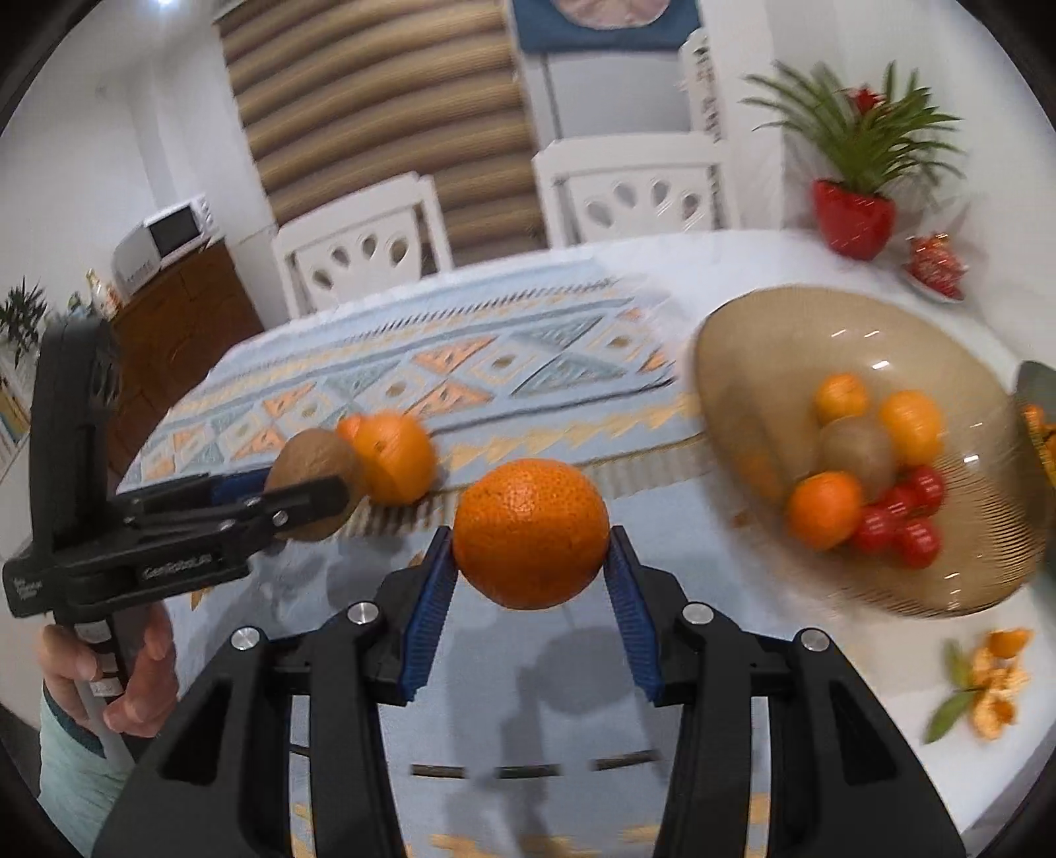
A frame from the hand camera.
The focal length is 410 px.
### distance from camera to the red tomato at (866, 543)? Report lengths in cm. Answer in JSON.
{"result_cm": 15.6}

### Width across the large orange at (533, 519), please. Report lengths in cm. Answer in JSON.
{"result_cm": 4.3}

